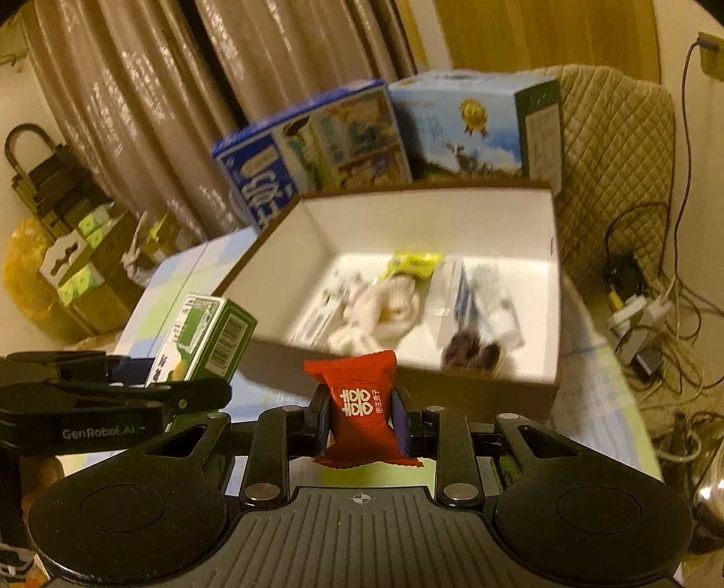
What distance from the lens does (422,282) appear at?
0.403m

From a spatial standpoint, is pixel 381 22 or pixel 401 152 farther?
pixel 381 22

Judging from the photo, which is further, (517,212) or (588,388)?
(517,212)

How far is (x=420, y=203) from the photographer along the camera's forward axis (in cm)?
39.9

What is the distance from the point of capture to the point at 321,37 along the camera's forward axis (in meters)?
1.055

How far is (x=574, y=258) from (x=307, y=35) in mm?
1297

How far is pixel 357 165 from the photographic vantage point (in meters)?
0.500

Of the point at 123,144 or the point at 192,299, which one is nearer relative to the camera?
the point at 192,299

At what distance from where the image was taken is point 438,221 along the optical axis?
1.343ft

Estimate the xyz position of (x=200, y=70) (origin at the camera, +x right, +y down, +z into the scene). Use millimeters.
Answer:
(-698, -1053, 1065)

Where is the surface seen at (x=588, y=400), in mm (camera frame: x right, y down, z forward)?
(214, 82, 260)

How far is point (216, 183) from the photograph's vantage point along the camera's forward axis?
156.3 centimetres

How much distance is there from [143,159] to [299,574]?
76.53 inches

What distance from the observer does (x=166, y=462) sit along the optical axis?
0.060 m

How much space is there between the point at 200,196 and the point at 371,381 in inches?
72.41

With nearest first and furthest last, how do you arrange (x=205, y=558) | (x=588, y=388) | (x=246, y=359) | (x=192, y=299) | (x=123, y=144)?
(x=205, y=558), (x=192, y=299), (x=588, y=388), (x=246, y=359), (x=123, y=144)

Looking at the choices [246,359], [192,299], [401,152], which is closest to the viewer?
[192,299]

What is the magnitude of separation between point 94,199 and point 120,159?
0.361 meters

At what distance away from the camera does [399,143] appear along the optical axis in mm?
495

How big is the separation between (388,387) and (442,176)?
0.481 m

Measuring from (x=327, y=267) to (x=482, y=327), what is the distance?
27.2 cm

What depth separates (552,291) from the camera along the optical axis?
12.19 inches

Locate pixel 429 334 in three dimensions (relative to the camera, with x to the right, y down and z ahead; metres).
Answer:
(0.076, 0.023, 0.376)
